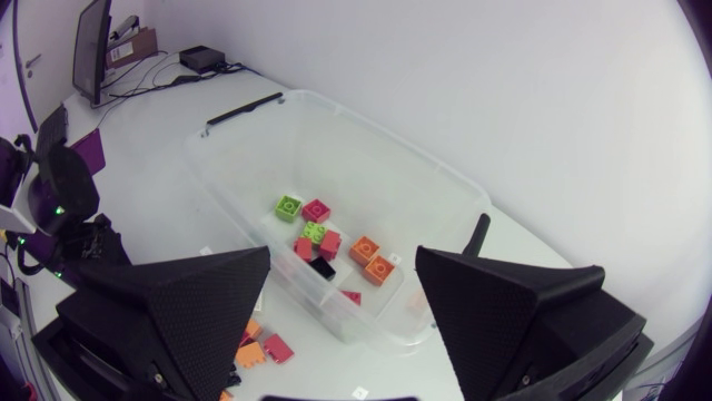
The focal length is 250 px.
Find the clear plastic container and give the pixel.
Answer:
[267, 145]

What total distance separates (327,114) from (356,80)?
1.049ft

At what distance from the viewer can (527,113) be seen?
374 mm

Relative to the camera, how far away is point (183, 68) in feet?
2.591

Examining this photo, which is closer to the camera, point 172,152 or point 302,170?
point 302,170

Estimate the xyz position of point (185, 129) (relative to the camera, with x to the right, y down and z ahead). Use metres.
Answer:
(-0.388, -0.140, 0.512)

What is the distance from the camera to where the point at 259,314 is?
0.912ft

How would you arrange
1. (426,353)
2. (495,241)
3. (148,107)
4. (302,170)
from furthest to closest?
(148,107) > (495,241) > (302,170) > (426,353)

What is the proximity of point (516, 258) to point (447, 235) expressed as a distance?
267 millimetres

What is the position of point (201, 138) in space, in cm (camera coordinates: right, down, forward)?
(-15.5, -5.3, 23.8)

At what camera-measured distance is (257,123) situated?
0.289m

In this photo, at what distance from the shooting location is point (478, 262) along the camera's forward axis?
67 mm

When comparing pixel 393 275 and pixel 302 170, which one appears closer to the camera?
pixel 393 275

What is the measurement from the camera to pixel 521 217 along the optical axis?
1.568ft

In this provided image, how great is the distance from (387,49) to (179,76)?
0.724 metres

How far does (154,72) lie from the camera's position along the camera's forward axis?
0.756 metres

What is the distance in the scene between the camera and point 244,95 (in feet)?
2.159

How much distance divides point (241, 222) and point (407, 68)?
0.471 m
